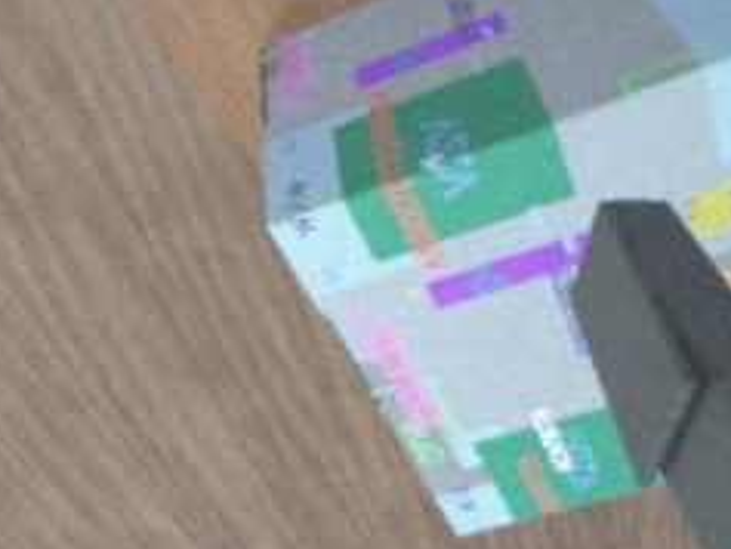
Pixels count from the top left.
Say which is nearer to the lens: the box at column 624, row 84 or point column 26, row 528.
The box at column 624, row 84.
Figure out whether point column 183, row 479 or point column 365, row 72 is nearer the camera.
Point column 365, row 72.
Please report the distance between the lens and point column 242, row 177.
About 30.8 cm.
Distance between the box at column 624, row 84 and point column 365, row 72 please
About 7.0 cm.
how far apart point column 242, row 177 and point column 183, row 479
About 18.4 cm.
